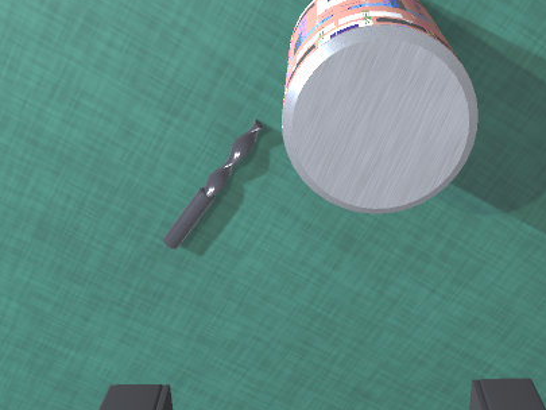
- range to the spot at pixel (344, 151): 29.5 centimetres.
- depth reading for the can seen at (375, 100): 28.6 centimetres.
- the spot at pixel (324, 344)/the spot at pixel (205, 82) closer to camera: The spot at pixel (205, 82).
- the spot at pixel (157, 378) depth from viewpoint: 47.9 centimetres.
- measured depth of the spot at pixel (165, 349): 46.9 centimetres.
